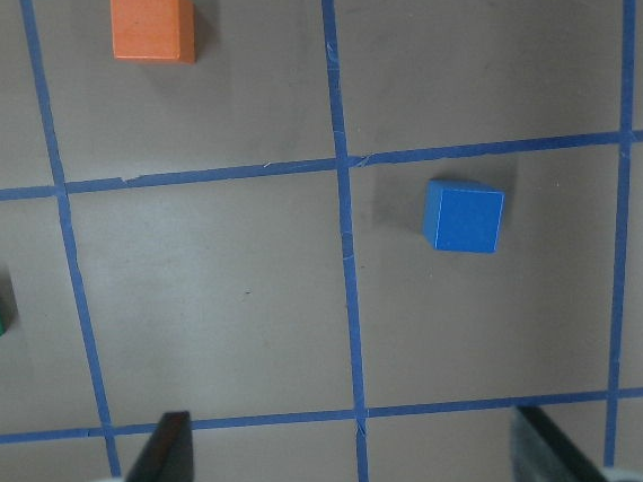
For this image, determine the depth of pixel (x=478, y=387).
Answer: Roughly 49.5 cm.
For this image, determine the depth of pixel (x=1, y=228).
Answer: Roughly 45.7 cm.
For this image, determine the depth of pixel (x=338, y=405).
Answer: Roughly 50.0 cm.
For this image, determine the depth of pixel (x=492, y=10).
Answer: Roughly 41.5 cm.
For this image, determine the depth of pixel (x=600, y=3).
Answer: Roughly 41.3 cm.
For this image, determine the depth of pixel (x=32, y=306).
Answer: Roughly 47.5 cm.
